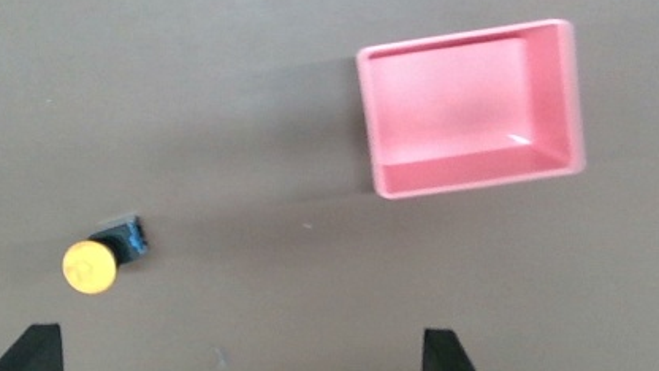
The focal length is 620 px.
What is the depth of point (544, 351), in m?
0.518
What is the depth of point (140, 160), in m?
0.508
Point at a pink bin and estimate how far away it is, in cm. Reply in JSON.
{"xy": [469, 110], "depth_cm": 49.5}
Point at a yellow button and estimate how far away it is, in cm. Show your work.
Pixel: (89, 262)
Edge pixels: (90, 241), (90, 294)
Apparent size = 294 - 241 = 53 px
Physical size ≈ 3.9 cm
Depth = focal length × physical size / apparent size = 620 × 3.9 / 53 = 45.6 cm
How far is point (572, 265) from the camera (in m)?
0.509
